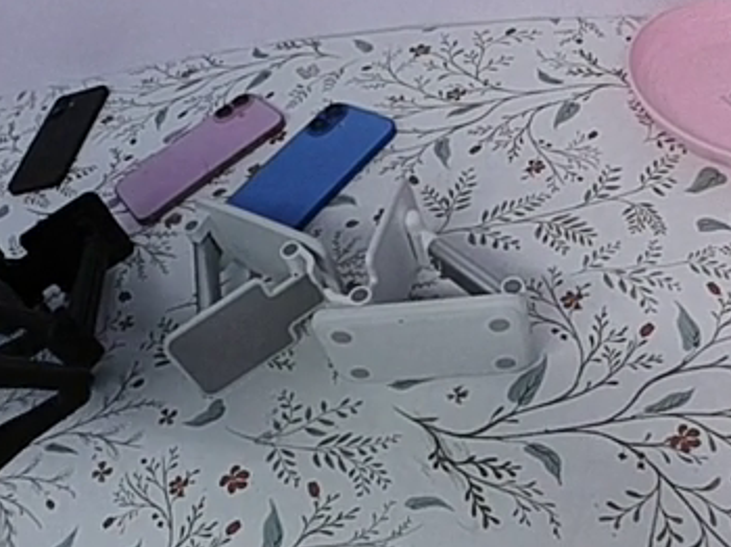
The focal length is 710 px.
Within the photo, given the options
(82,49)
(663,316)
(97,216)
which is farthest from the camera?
(82,49)

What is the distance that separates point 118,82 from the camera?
71.1 centimetres

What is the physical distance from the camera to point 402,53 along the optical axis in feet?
1.959

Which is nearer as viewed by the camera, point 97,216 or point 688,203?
point 688,203

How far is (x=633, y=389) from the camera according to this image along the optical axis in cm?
35.5

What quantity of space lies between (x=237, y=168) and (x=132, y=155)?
0.405 feet

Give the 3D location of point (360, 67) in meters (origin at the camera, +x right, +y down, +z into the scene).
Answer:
(-0.003, -0.178, 0.599)

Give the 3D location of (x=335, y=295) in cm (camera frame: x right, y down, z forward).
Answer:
(-1.5, 1.1, 36.2)

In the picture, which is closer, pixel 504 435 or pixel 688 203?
pixel 504 435

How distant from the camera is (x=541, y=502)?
33.1 cm

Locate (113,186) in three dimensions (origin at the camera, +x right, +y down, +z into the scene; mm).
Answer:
(-217, -77, 588)

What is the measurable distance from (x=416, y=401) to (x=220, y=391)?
122 millimetres

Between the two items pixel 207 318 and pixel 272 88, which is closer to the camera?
pixel 207 318

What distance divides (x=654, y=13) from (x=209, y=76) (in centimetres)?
41.3

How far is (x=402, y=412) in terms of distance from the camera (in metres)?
0.383

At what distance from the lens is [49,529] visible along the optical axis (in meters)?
0.389

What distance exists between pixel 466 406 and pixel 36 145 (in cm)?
52.9

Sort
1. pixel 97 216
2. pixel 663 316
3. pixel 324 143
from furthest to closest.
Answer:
pixel 324 143 → pixel 97 216 → pixel 663 316

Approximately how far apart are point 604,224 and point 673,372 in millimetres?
111

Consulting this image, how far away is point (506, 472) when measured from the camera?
0.346 metres

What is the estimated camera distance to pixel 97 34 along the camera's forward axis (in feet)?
2.267

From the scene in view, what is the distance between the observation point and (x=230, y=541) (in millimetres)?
358

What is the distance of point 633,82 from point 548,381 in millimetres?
228
